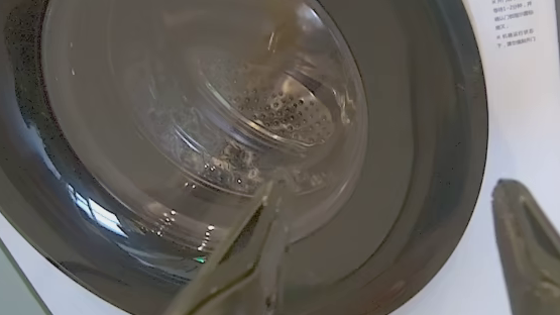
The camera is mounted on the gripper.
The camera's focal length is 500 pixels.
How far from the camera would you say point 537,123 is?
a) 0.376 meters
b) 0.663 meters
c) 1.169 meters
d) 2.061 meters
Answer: a
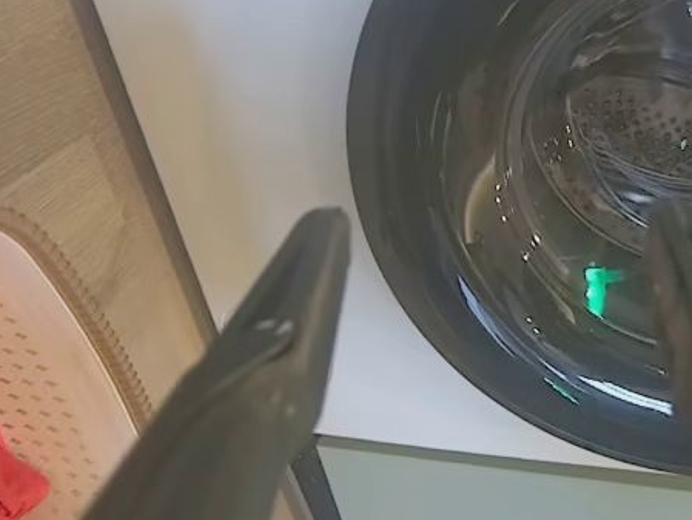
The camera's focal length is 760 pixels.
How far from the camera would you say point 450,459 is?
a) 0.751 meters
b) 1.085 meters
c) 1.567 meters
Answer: a
